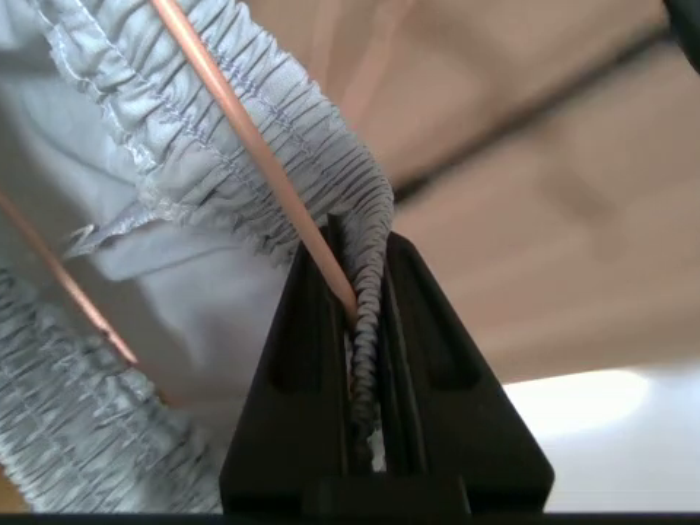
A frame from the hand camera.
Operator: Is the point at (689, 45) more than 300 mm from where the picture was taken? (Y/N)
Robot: Y
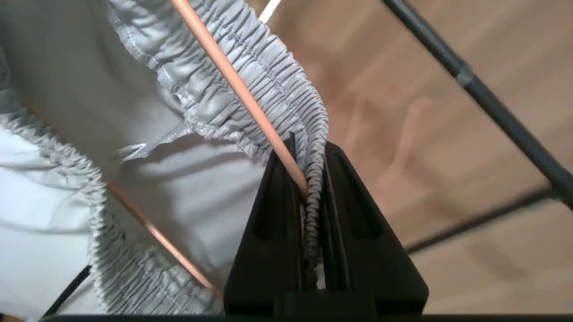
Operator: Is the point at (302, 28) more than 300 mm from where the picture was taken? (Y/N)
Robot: Y
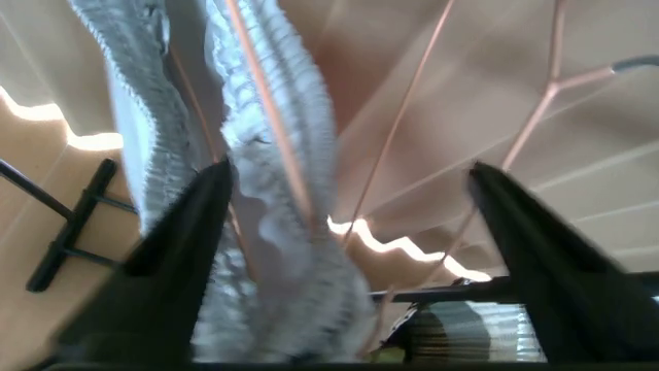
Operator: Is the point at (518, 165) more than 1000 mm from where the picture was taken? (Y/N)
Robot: N
